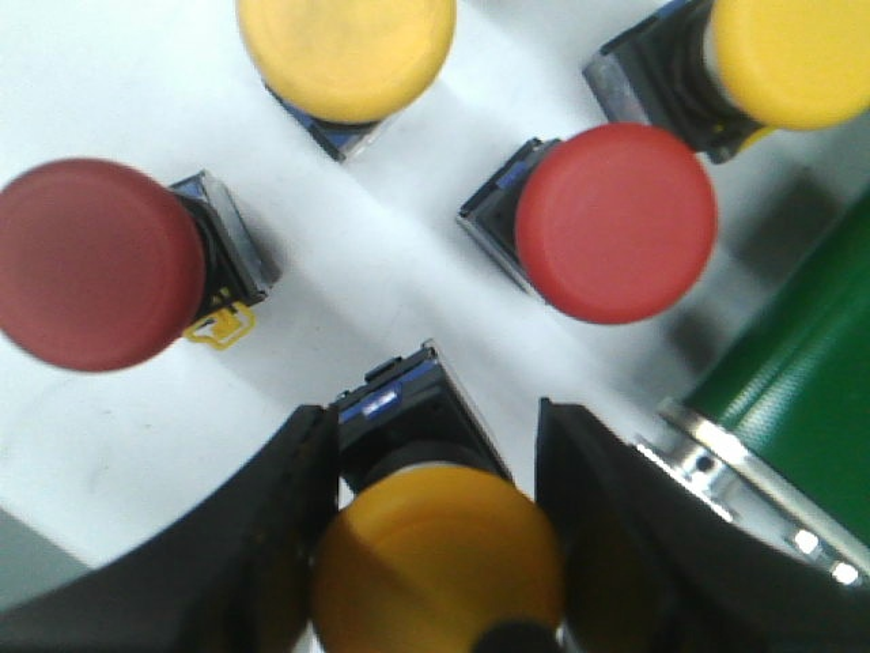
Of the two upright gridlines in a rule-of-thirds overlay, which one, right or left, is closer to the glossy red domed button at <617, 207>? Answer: right
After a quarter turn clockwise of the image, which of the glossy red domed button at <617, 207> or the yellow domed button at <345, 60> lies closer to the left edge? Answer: the glossy red domed button
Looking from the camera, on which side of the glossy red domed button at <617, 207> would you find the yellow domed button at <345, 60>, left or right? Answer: left
